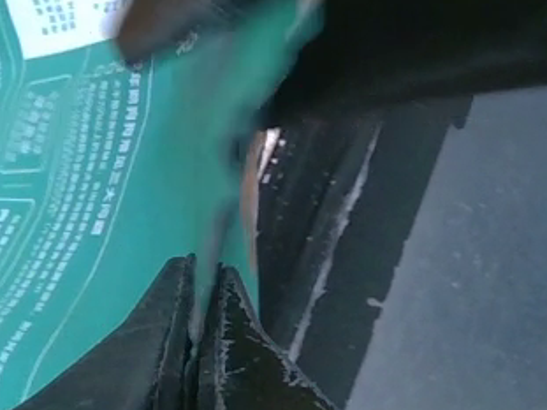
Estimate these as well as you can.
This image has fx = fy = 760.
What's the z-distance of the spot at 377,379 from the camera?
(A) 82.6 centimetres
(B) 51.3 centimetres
B

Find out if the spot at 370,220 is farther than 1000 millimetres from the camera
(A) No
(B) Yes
A

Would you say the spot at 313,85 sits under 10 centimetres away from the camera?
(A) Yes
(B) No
B

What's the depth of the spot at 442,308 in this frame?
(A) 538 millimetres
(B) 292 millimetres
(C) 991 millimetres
A

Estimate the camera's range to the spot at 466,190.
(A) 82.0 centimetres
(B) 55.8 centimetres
B

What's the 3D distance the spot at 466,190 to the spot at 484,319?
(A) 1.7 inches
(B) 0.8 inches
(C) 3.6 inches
C

